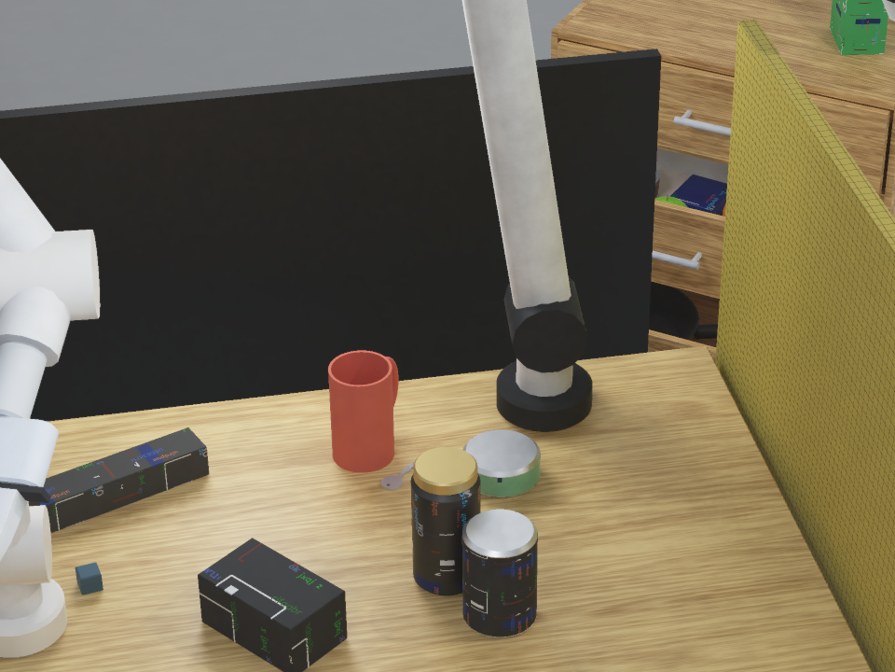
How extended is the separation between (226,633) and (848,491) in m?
0.636

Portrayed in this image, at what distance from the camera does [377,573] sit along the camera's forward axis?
2293 mm

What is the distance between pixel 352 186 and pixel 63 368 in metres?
0.439

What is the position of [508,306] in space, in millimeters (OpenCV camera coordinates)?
(68, -33, 2477)

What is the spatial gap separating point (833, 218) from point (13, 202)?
81.1 centimetres

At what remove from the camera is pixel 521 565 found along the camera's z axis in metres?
2.159

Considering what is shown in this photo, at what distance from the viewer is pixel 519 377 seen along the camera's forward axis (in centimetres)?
249.9

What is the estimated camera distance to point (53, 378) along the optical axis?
2831 mm

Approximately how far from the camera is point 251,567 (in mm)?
2205

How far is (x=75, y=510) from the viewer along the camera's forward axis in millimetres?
2357

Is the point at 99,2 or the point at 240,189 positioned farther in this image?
the point at 99,2

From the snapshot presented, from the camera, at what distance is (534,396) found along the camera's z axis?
2.493 m

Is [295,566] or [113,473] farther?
[113,473]

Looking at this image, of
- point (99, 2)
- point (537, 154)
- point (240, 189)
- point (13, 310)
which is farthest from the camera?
point (99, 2)

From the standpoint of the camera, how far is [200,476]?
2431 millimetres

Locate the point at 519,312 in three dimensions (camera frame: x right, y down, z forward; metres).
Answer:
(0.079, -0.026, 2.437)

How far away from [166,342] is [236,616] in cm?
71.7

